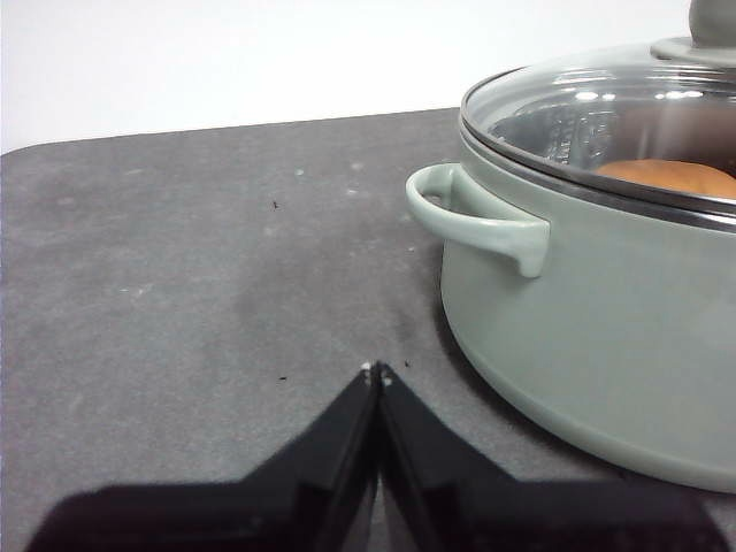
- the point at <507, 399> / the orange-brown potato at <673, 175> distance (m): 0.168
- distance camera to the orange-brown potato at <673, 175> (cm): 30.4
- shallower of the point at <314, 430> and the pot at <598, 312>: point at <314, 430>
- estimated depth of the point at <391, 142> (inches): 25.5
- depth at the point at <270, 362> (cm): 31.4
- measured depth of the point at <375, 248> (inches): 16.7
